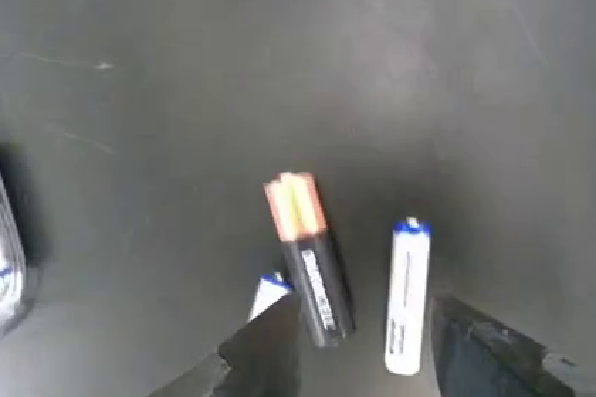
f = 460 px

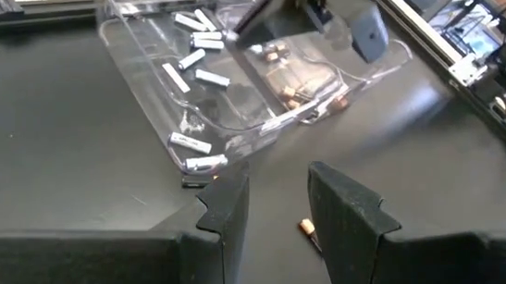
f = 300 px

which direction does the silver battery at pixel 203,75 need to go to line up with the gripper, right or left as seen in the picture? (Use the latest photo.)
right
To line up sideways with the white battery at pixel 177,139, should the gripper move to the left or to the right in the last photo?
left
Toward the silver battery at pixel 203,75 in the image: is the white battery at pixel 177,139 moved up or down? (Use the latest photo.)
up
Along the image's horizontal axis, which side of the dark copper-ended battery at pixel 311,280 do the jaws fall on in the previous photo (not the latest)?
right
